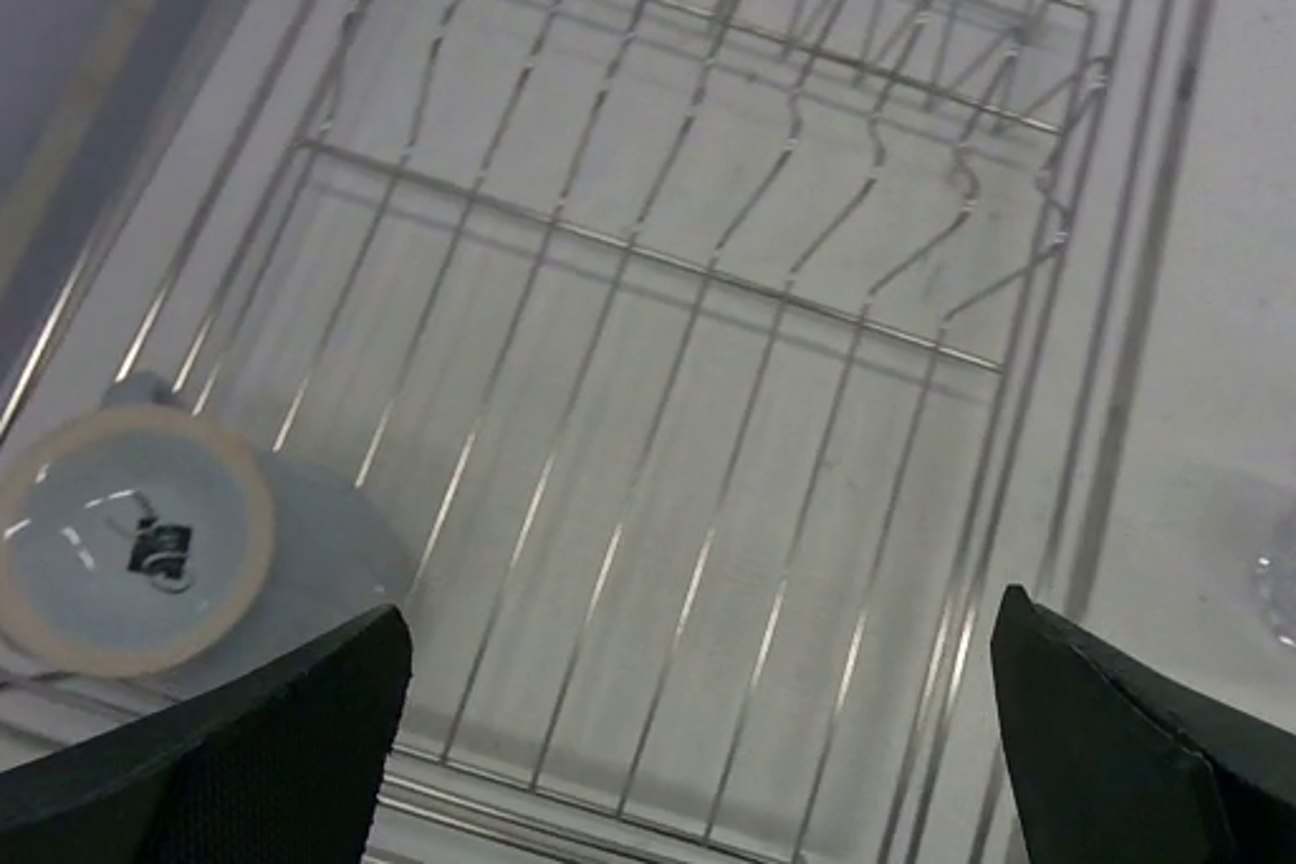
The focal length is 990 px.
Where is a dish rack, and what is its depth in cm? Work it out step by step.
Pixel: (645, 243)
Edges: (93, 257), (1111, 475)
Size in the image = sqrt((1111 - 93)^2 + (475 - 257)^2) = 1041 px
Real size: about 40.0 cm
Depth = focal length * real size / size in the image = 990 * 40.0 / 1041 = 38.0 cm
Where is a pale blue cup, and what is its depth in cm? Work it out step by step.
Pixel: (168, 554)
Edges: (123, 678), (251, 448)
Size in the image = sqrt((251 - 123)^2 + (678 - 448)^2) = 263 px
Real size: about 6.0 cm
Depth = focal length * real size / size in the image = 990 * 6.0 / 263 = 22.6 cm
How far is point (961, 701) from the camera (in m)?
0.364
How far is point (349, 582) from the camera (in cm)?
29.4
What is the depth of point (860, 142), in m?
0.412
